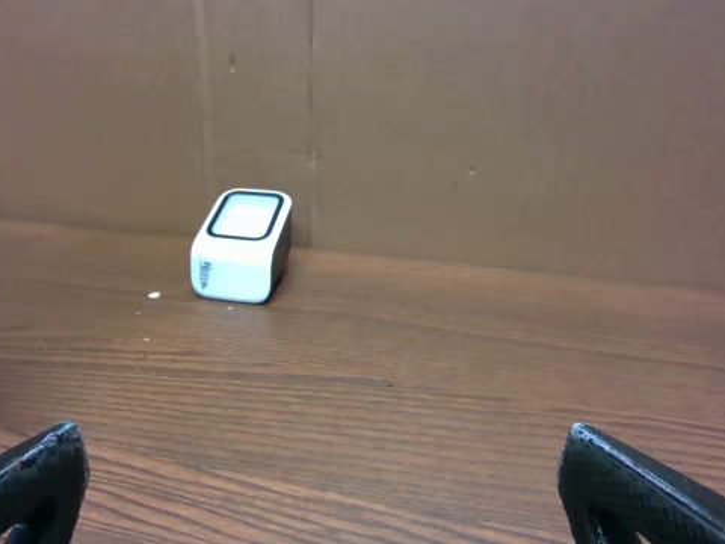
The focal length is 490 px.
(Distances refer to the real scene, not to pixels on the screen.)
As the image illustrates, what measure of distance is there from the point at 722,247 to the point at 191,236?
0.660 metres

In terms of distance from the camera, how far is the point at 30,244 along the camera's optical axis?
629mm

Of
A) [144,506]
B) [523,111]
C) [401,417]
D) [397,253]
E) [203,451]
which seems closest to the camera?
[144,506]

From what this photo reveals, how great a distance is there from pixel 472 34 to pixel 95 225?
57.4 cm

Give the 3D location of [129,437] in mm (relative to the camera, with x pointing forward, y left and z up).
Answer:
(335, 167, -118)

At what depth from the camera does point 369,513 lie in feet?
0.971

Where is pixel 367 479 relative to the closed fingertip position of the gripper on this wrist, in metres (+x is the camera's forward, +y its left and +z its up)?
(0.225, -0.011, -0.100)

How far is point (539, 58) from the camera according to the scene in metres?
0.536

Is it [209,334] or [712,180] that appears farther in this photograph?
[712,180]

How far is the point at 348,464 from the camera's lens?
0.328 meters

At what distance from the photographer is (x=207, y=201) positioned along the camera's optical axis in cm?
66.0

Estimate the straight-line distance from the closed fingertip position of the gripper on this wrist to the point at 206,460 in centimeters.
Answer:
26.5

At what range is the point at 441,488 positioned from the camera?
0.317 metres

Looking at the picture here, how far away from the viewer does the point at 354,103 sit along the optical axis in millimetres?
580

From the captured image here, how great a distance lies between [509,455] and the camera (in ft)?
1.137

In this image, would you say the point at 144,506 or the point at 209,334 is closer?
the point at 144,506

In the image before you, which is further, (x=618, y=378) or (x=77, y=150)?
(x=77, y=150)

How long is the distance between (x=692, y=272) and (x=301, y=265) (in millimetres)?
463

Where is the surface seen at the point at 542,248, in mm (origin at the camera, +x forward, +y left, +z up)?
(620, -219, 29)

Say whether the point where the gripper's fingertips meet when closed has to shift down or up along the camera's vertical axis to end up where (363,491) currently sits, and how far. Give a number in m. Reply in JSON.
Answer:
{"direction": "down", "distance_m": 0.104}

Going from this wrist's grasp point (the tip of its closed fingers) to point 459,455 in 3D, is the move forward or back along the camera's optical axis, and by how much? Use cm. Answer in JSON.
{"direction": "forward", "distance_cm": 24.9}

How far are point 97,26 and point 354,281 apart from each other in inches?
17.90

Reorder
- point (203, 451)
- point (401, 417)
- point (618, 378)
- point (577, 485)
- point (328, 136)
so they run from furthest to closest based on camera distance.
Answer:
point (328, 136) > point (618, 378) > point (401, 417) > point (203, 451) > point (577, 485)

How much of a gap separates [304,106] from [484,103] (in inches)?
8.22

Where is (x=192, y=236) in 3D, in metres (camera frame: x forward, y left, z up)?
(0.683, 0.244, 0.051)

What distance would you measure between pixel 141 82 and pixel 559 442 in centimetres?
61.1

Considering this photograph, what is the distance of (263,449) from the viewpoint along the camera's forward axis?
0.335 m
